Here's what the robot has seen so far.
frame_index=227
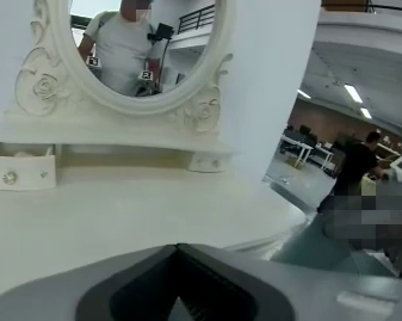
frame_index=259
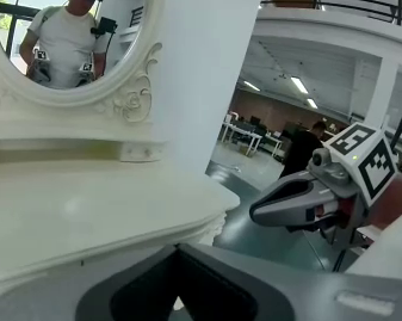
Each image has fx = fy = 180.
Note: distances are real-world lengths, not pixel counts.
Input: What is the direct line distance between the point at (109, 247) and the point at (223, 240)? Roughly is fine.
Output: around 158cm
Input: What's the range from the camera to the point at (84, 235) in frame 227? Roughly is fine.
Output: around 25cm
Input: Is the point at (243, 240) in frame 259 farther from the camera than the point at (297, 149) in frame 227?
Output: no
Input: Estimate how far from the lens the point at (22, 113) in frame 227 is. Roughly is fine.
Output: around 34cm
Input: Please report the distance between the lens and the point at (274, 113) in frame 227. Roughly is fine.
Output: around 96cm
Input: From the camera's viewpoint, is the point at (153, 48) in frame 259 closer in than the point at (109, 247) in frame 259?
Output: no
